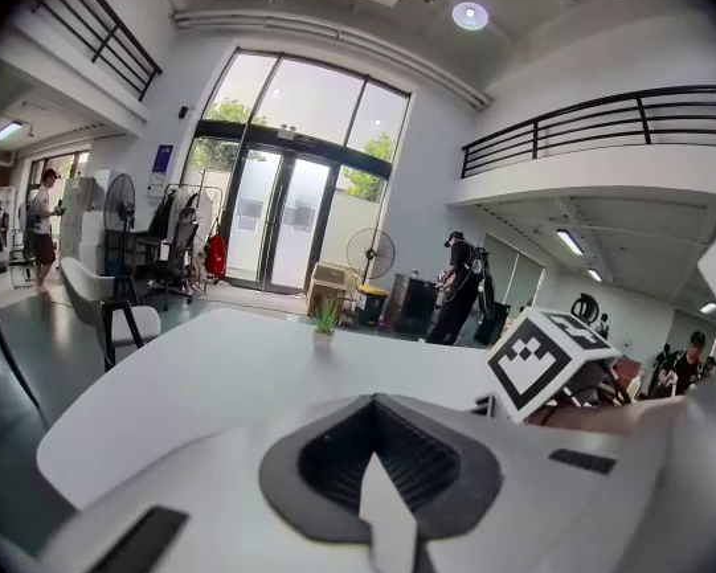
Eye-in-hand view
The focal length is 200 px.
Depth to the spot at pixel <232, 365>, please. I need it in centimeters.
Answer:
32.9 centimeters
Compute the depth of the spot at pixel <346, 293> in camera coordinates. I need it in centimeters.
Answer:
303.1 centimeters
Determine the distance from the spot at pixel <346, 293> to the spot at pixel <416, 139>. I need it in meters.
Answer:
3.124 meters
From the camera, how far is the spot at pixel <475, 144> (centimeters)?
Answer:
308.2 centimeters
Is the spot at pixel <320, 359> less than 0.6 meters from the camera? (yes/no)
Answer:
Yes
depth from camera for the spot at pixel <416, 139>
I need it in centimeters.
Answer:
320.9 centimeters
